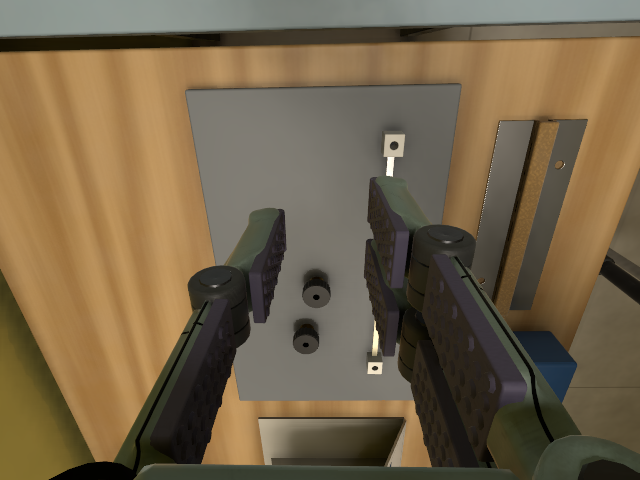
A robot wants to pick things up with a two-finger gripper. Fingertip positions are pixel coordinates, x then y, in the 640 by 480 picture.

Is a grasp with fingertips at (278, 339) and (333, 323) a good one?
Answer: Yes

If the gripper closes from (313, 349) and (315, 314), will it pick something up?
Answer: Yes

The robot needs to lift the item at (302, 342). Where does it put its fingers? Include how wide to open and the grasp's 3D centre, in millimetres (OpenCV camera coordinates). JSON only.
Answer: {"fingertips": [[284, 330], [328, 333]], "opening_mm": 48, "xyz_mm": [-14, 100, 391]}

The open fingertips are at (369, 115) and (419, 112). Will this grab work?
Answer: No

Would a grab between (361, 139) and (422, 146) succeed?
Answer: Yes

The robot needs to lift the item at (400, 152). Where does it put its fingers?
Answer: [[367, 142], [416, 141]]

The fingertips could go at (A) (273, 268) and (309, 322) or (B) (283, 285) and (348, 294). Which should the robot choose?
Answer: B

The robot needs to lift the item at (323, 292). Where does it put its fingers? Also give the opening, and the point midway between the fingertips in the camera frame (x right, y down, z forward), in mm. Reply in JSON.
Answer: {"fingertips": [[293, 284], [340, 286]], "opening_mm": 47, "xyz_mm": [-3, 46, 363]}

